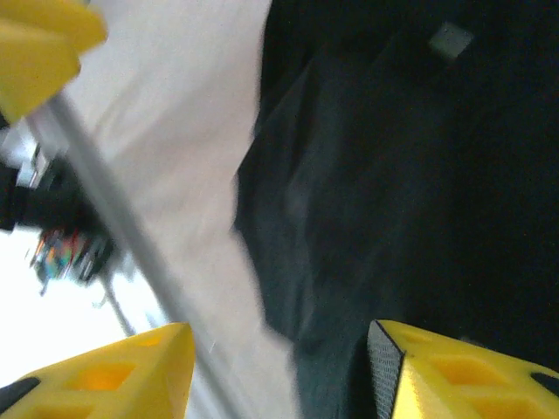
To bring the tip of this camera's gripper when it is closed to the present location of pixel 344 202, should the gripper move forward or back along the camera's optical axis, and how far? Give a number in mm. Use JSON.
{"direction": "forward", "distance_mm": 67}

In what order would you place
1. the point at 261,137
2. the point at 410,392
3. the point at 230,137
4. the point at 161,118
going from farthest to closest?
the point at 161,118, the point at 230,137, the point at 261,137, the point at 410,392

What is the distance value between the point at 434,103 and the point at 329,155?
0.05 meters

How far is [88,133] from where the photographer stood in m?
0.46

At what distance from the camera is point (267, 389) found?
0.832 feet

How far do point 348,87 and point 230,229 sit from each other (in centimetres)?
16.9

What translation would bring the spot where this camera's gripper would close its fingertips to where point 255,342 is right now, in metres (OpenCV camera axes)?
(-0.017, 0.067, 0.173)

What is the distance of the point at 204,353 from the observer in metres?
0.29

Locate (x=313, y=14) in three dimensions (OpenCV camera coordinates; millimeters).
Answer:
(27, -143, 247)

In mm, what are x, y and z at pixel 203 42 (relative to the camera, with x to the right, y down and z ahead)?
(-75, -178, 360)

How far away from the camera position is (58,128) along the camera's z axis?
1.647ft

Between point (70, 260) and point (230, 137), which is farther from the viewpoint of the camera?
point (70, 260)

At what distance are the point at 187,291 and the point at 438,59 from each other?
26.4cm

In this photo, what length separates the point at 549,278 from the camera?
162 mm

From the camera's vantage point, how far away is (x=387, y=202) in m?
0.15

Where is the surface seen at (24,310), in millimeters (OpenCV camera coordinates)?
(-346, 137, 467)

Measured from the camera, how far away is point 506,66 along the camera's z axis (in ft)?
0.60

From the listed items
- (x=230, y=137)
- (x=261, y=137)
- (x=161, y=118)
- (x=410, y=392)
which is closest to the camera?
(x=410, y=392)

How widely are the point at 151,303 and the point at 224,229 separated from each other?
111mm

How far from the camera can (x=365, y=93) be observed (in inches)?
6.43

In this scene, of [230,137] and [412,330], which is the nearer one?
[412,330]

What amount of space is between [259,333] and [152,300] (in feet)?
0.42

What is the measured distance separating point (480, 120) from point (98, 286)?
0.40 meters

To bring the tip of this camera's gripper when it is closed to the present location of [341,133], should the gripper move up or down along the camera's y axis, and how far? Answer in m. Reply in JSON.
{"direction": "up", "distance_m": 0.072}

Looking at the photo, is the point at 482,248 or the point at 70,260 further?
the point at 70,260

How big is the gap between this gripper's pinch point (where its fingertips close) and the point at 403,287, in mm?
68

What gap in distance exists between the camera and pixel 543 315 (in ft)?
0.53
